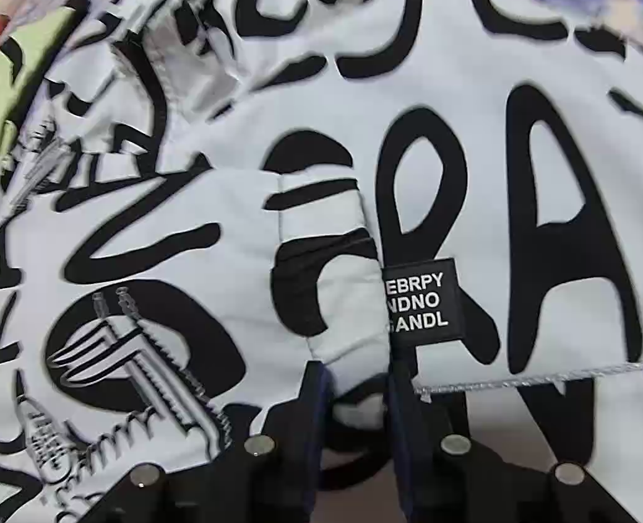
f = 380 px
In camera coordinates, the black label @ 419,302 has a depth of 0.134 m.
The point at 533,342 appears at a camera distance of 0.115 m.
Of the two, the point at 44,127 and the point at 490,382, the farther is the point at 44,127.
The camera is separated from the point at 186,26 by 0.172 m.
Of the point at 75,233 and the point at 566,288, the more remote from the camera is the point at 75,233.
